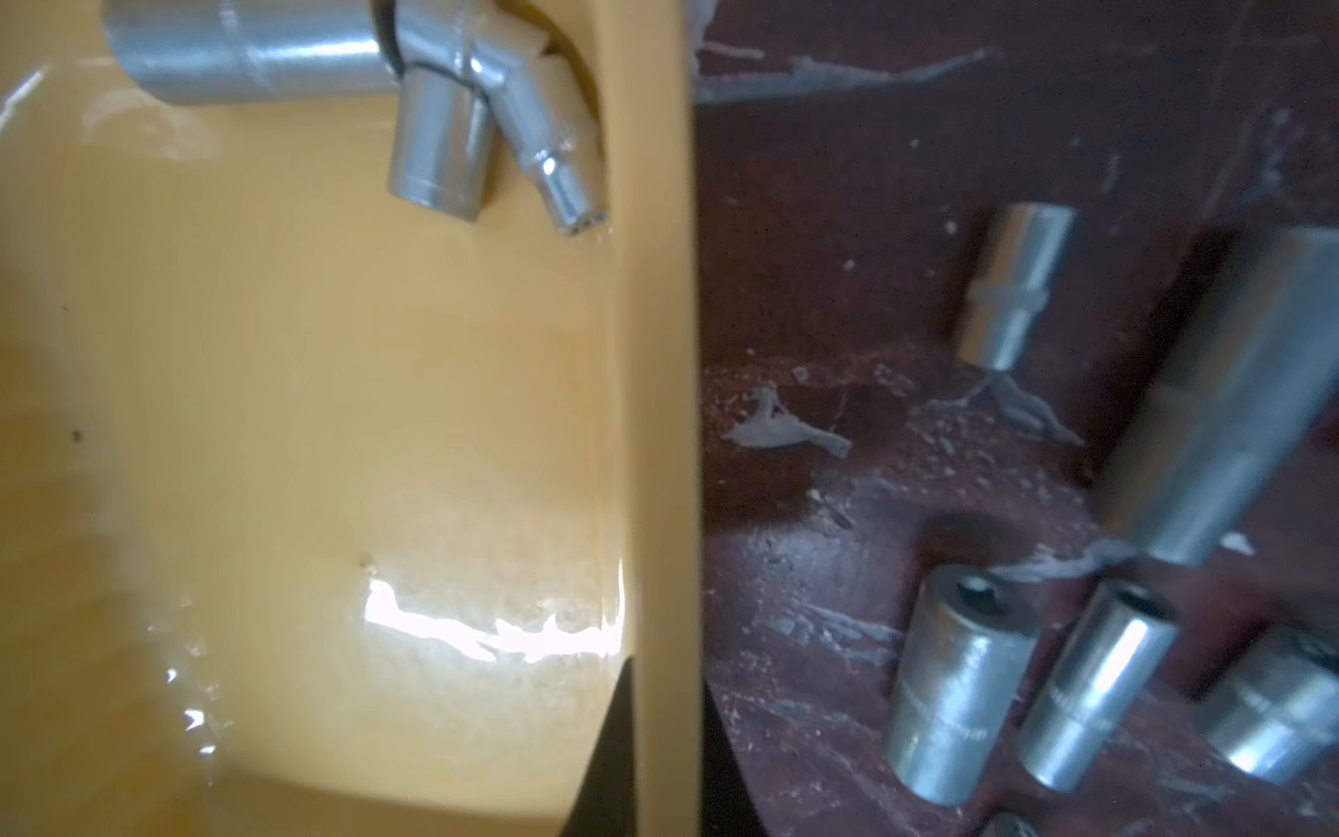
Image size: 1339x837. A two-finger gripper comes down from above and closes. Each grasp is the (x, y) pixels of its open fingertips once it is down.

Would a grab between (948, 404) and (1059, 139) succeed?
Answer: Yes

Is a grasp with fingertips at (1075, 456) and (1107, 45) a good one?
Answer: No

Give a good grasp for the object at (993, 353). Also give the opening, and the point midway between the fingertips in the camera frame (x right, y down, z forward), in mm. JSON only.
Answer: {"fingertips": [[895, 272], [1108, 301]], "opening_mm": 34, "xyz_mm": [59, -20, 81]}

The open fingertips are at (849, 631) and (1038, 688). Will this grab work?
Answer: Yes

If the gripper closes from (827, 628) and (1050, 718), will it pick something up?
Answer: Yes

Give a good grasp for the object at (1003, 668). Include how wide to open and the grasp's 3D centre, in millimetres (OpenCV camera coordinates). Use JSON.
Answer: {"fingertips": [[845, 643], [1041, 683]], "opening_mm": 41, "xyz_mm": [65, 54, 108]}

